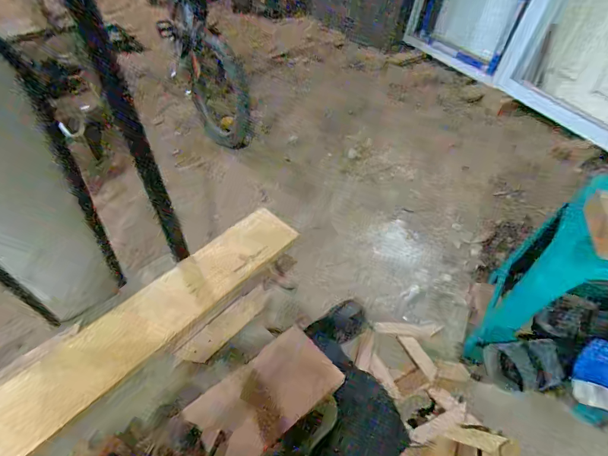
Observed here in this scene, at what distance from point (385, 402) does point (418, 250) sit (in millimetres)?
815

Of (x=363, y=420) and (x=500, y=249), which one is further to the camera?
(x=500, y=249)

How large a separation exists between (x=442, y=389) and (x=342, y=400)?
0.51 m

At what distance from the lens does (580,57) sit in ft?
5.15

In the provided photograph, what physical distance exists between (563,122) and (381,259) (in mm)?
1182

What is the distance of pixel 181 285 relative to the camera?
2.079 ft

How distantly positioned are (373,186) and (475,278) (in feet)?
1.80

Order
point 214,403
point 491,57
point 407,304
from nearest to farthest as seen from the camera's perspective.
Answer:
1. point 214,403
2. point 407,304
3. point 491,57

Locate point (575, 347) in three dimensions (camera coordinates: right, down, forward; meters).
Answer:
(0.610, 0.268, 0.811)

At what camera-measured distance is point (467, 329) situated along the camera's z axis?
3.454ft

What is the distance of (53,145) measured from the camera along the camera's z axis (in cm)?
43.5

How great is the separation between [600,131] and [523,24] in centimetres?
61.1

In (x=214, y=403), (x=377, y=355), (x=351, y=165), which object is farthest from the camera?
(x=351, y=165)

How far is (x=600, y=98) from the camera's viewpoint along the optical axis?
1546mm

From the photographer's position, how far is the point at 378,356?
97.8 centimetres

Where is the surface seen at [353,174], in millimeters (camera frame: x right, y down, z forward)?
(209, -227, 1527)

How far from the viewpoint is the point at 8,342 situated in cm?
53.9

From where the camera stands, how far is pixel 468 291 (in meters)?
1.13

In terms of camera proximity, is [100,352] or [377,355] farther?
[377,355]

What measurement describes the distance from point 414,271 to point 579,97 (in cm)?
119.8

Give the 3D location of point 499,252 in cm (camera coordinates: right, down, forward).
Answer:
(65.7, 8.1, 121.5)

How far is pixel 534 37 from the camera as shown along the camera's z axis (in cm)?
168.4
